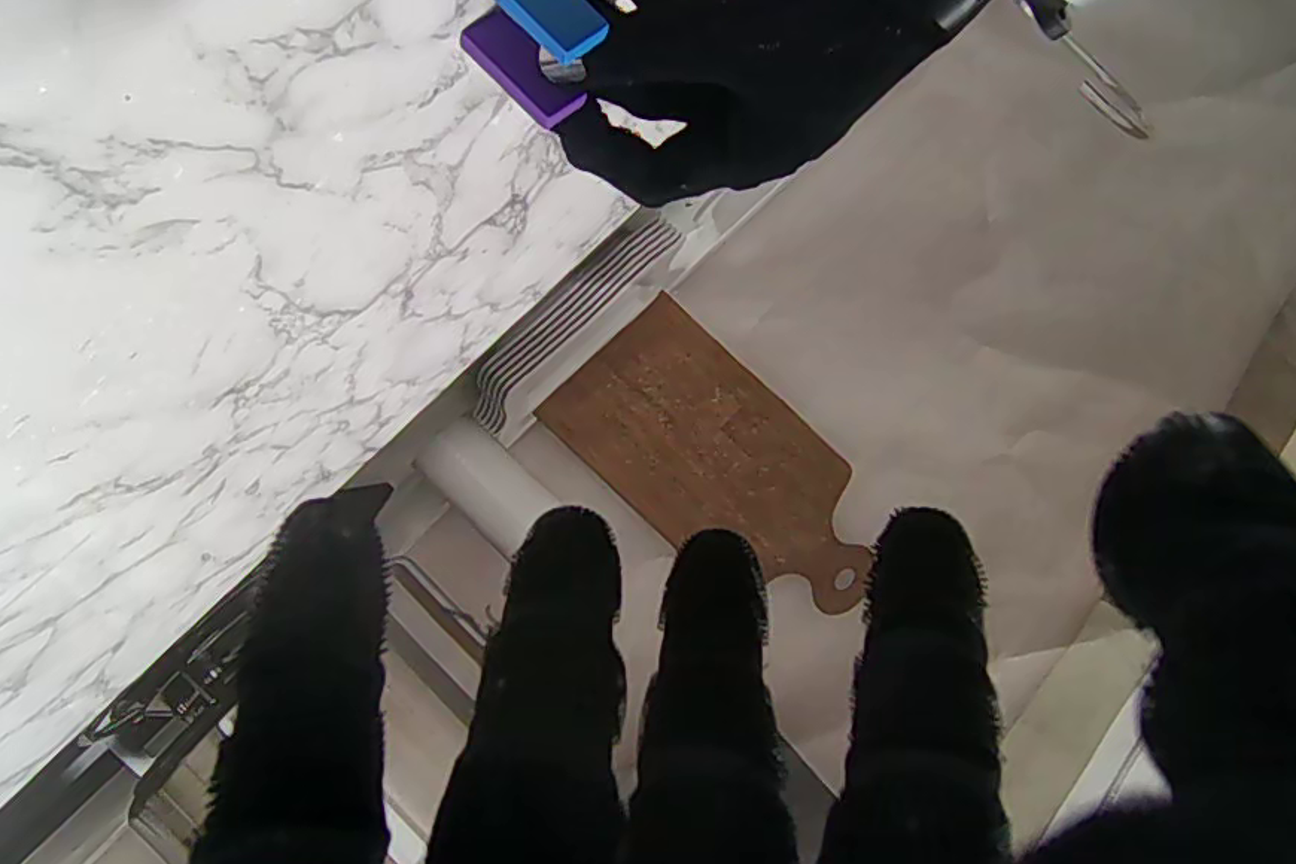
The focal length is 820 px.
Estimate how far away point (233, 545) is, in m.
0.51
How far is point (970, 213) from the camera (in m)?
0.80
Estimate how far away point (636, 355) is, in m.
0.75
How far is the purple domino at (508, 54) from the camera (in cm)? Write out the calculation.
Actual size ≈ 4.4 cm
Edges: (475, 21), (570, 116)
Size in the image = √((570 − 475)² + (116 − 21)²) = 134 px
Distance from the camera = focal length × actual size ÷ size in the image = 820 × 4.4 ÷ 134 = 26.9 cm
